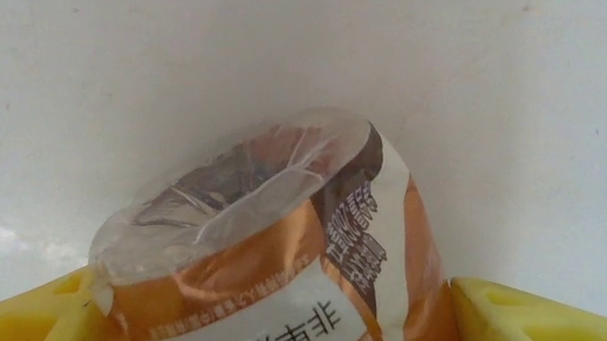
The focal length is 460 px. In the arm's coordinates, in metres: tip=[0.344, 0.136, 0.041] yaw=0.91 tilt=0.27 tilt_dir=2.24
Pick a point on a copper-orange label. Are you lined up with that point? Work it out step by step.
Copper-orange label: pixel (270, 319)
Spot straight below the gripper: (297, 295)
Offset right in the image ~ -0.007 m
Offset up in the image ~ 0.009 m (measured in the arm's xy plane; from this camera angle, the point appears below the landing spot)
Image right, in the arm's axes = (cos(yaw), sin(yaw)) = (cos(0.91), sin(0.91)) = (0.614, 0.790)
Image up, in the arm's axes = (-sin(yaw), cos(yaw)) = (-0.790, 0.614)
Move = offset right * image right + offset up * image up = -0.007 * (0.614, 0.790) + 0.009 * (-0.790, 0.614) = (-0.011, 0.000) m
Goal = tip + move = (0.344, 0.136) + (-0.011, 0.000) = (0.333, 0.136) m
Distance to move = sqrt((-0.011)**2 + 0.000**2) = 0.011 m
Lined up (within 0.02 m)? 0.011 < 0.02, so yes
